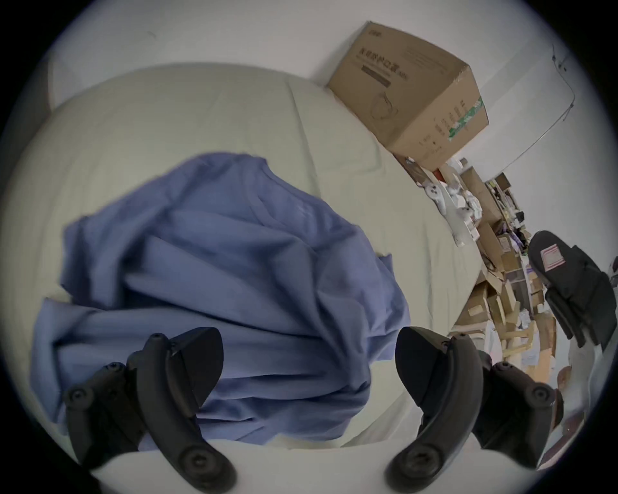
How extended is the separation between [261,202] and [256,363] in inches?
7.39

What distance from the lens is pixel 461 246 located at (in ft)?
1.801

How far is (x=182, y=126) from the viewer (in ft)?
0.765

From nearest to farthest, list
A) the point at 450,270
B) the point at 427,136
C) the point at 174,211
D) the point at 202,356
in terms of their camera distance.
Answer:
the point at 202,356, the point at 174,211, the point at 450,270, the point at 427,136

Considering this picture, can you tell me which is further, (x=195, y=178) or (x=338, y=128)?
(x=338, y=128)

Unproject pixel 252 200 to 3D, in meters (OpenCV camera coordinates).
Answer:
(-0.072, -0.060, 0.222)

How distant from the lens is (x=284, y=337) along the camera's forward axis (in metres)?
0.168

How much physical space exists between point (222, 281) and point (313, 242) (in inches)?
4.91

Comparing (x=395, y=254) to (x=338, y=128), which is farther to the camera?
(x=338, y=128)

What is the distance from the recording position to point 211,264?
0.576 ft

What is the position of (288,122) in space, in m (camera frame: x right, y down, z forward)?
(-0.048, -0.295, 0.365)

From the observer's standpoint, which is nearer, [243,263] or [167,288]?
[167,288]

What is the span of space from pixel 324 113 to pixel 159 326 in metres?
0.654

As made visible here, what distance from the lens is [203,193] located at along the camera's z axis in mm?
194

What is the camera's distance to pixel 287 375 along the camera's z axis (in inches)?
5.99

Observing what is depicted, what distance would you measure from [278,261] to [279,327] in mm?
68

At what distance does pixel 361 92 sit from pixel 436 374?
95.4cm

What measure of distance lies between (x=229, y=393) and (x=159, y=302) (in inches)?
4.26

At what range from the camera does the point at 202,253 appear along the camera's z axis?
17.5 centimetres

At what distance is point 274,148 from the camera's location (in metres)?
0.301

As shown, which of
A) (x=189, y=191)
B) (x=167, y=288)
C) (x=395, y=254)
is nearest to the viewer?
(x=167, y=288)

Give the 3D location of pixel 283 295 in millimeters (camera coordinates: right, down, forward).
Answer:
(-27, 49, 186)

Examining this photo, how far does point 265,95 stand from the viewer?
1.297 feet
